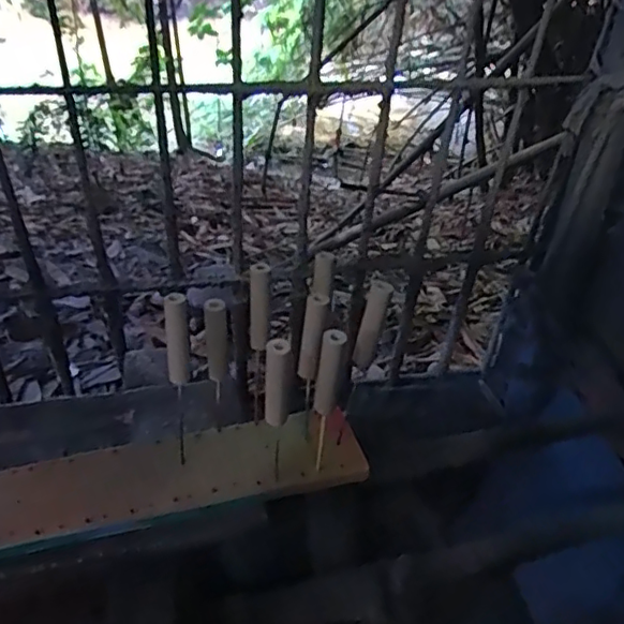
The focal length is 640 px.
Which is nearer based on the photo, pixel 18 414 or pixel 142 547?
pixel 142 547

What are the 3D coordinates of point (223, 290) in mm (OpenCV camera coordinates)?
(-159, -40, 1147)

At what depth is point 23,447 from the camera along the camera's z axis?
0.65 meters

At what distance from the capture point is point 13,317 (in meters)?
2.36

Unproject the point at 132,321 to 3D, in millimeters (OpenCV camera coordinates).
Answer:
(-711, 36, 2524)

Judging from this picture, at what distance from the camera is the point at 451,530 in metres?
0.76

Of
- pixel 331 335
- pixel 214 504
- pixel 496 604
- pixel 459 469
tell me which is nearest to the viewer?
pixel 331 335

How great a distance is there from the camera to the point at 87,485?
1.913ft

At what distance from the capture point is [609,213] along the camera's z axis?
3.310ft

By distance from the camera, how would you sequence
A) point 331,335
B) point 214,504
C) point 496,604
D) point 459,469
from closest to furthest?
point 331,335 → point 214,504 → point 496,604 → point 459,469

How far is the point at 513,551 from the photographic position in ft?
2.15

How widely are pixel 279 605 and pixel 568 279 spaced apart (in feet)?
2.52

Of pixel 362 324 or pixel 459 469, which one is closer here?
pixel 362 324

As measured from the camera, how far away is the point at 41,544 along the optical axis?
54.1 centimetres

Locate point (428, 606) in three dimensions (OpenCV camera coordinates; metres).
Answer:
(0.115, 0.291, 0.631)

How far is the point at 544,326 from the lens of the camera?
1.16m

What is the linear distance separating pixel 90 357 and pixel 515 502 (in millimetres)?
1765

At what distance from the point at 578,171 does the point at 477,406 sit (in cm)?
58.7

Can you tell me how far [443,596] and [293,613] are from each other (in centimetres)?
15.8

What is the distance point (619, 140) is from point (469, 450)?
518mm

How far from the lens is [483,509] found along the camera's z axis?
769mm

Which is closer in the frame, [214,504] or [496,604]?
[214,504]

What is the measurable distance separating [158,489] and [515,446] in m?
0.44
